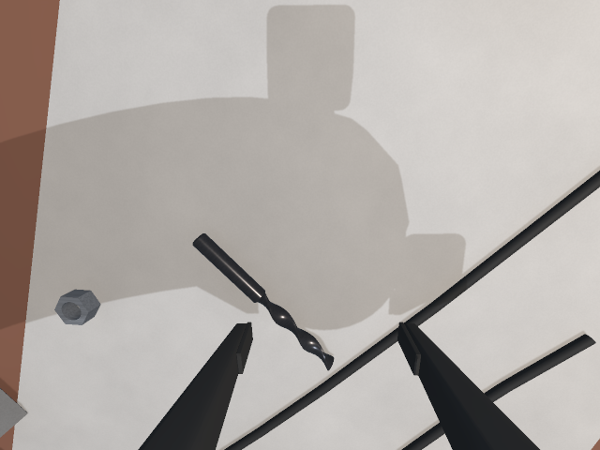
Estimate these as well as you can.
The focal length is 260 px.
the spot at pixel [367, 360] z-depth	137 mm
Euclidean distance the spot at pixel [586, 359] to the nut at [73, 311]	277 mm
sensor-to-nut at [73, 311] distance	141 mm
